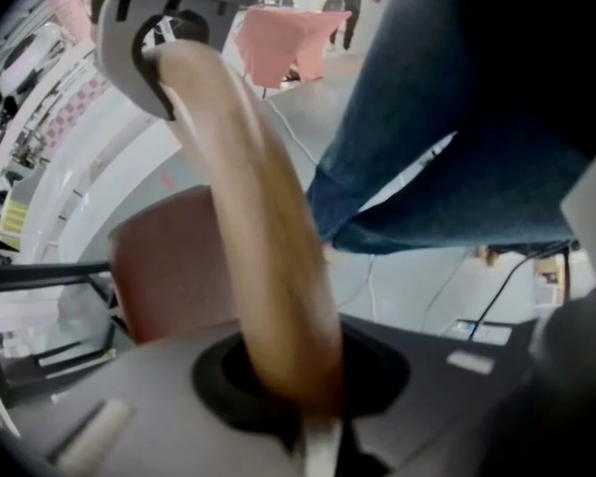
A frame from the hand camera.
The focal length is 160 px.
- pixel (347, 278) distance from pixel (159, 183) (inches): 43.4
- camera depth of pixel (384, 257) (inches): 29.9
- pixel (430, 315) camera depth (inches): 28.5
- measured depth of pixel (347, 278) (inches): 28.3
